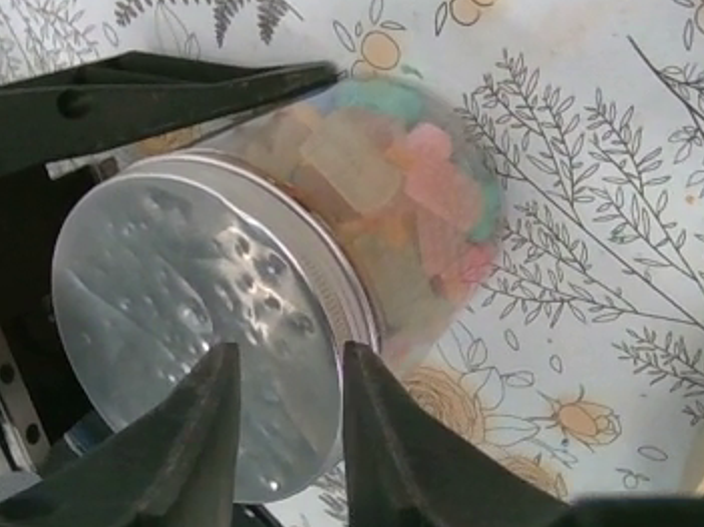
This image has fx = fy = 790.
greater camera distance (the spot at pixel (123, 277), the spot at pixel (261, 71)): spot at pixel (261, 71)
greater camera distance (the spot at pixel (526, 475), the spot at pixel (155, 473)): spot at pixel (526, 475)
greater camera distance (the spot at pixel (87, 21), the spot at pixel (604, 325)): spot at pixel (87, 21)
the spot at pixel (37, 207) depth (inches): 8.6
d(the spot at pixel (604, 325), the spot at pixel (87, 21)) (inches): 8.3
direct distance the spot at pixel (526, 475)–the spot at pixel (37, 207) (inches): 7.3
